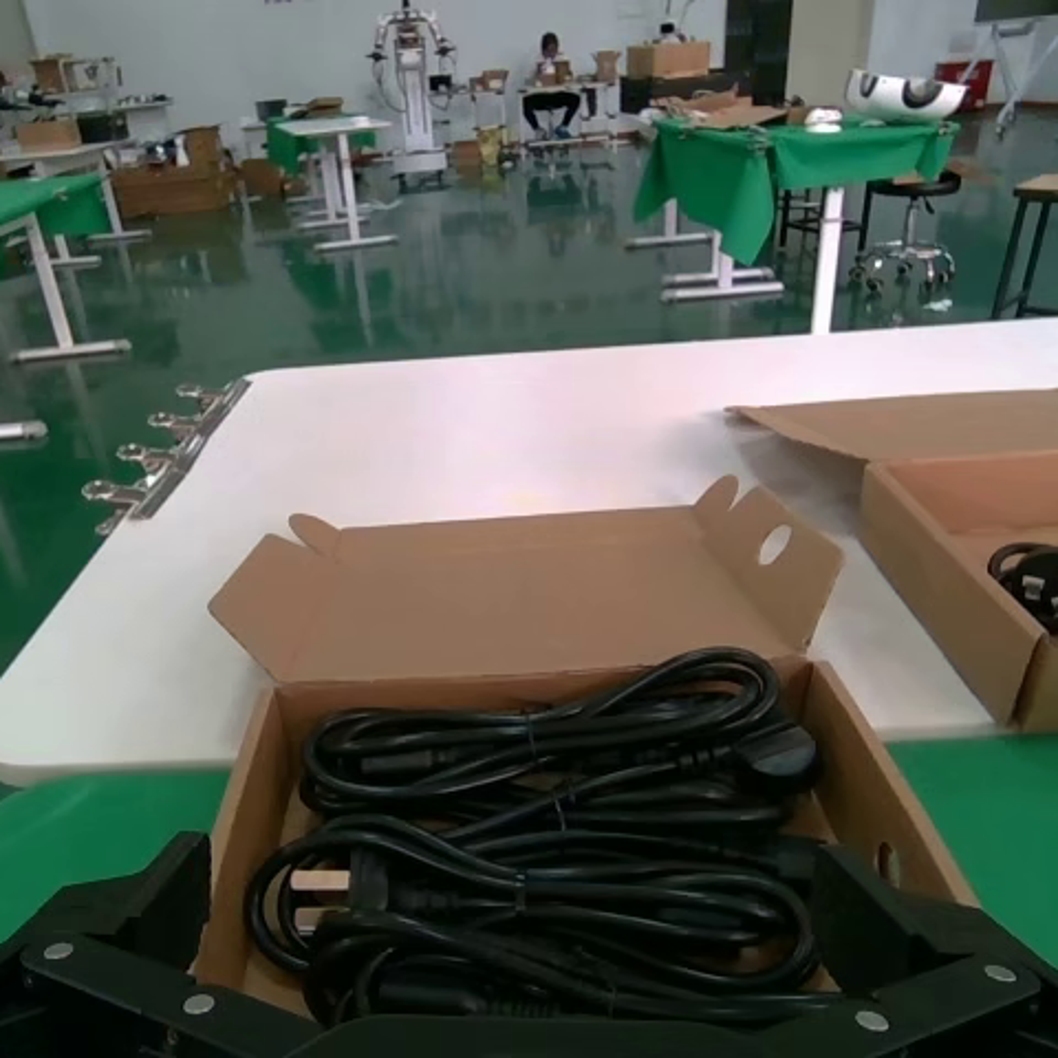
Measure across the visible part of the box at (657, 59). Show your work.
Actual span ≈ 40.2 cm
Edge pixels: (628, 61), (710, 57)
Span in the image = √((710 - 628)² + (61 - 57)²) = 82 px
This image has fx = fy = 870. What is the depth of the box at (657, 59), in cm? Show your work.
Depth = focal length · actual span / span in the image = 870 · 40.2 / 82 = 426.5 cm
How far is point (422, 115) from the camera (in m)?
6.333
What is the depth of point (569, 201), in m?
6.029
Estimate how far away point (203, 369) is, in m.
3.552
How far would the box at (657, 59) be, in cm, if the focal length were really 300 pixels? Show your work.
Depth = focal length · actual span / span in the image = 300 · 40.2 / 82 = 147.1 cm
